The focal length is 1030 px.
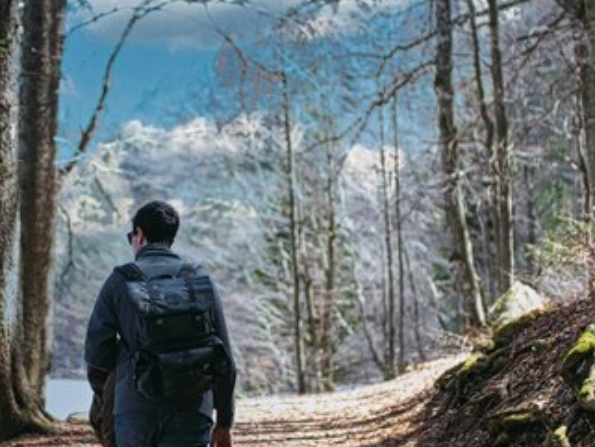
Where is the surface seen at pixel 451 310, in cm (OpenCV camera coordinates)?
(594, 337, 3965)

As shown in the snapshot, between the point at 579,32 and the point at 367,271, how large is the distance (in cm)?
2635

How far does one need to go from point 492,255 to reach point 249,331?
10.5 metres

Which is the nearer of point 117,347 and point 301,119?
point 117,347

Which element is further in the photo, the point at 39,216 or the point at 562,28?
the point at 562,28

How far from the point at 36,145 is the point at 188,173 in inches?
1494

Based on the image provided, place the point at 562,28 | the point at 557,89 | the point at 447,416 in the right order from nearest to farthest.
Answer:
1. the point at 447,416
2. the point at 562,28
3. the point at 557,89

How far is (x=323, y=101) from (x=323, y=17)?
1279cm

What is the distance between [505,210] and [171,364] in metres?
15.5

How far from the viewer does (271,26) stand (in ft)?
61.3

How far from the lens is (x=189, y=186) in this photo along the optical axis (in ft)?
163

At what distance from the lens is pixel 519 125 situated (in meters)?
30.3

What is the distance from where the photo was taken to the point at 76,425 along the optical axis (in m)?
12.4

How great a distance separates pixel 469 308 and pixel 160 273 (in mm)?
14505

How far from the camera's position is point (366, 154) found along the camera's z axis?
48811 mm

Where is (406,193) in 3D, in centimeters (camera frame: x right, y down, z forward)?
(366, -98, 3464)

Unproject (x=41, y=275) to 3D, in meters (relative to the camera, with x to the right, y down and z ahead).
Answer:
(-3.49, 0.71, 14.05)

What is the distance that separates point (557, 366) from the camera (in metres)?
7.68

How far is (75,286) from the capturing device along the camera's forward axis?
5604 cm

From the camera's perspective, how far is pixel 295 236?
100 feet

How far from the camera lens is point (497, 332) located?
10131 mm

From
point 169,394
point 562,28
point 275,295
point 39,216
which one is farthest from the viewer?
point 275,295

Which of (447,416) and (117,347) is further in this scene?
(447,416)
